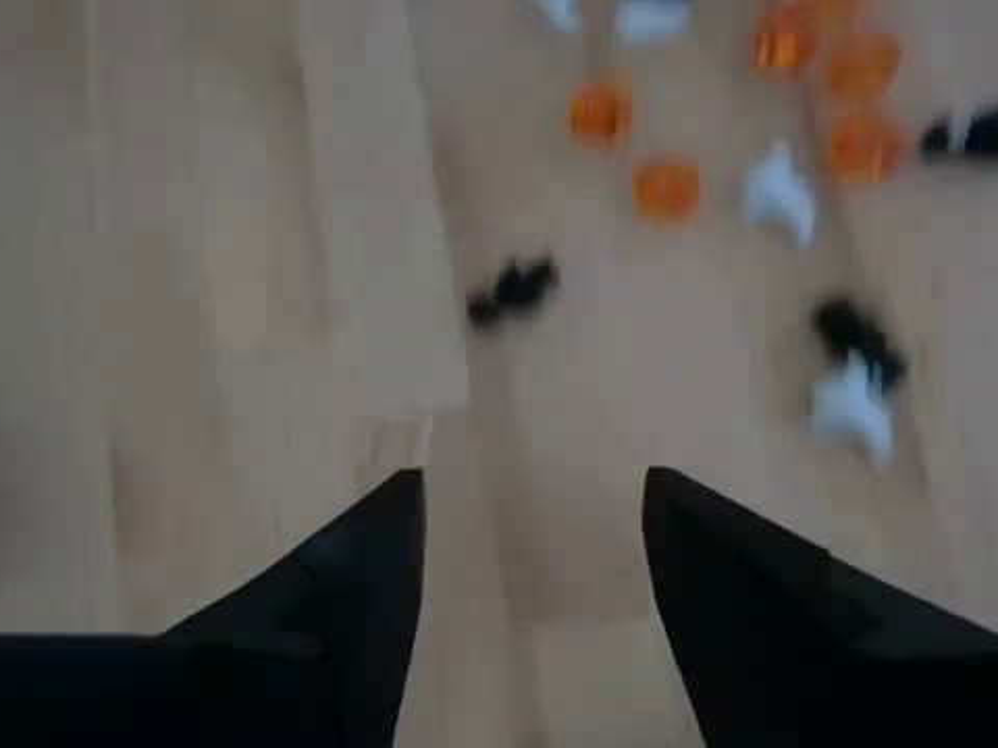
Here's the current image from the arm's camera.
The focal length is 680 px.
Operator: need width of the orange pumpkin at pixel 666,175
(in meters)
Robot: 0.02 meters
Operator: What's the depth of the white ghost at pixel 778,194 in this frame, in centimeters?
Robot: 23 centimeters
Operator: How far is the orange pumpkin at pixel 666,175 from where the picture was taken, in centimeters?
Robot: 24 centimeters
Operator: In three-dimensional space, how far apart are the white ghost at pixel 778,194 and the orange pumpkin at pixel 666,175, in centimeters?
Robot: 4 centimeters
